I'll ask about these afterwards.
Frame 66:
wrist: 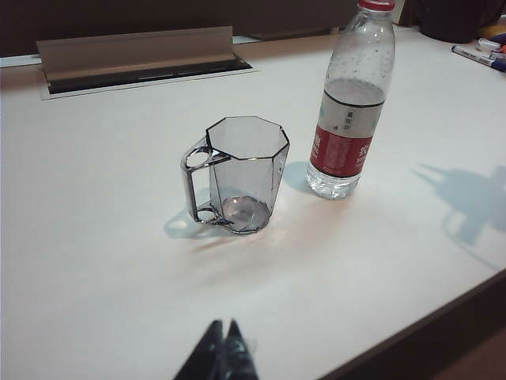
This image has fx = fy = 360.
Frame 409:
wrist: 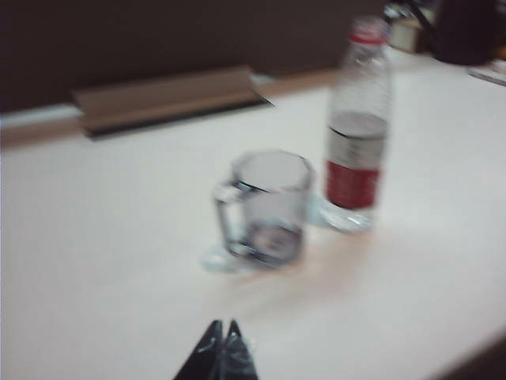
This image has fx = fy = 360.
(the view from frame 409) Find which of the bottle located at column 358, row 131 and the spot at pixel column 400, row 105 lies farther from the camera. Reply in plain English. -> Looks like the spot at pixel column 400, row 105.
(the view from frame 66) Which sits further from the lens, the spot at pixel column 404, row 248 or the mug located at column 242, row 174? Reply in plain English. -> The spot at pixel column 404, row 248, by depth.
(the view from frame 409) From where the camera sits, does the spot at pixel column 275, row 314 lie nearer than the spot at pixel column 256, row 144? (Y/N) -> Y.
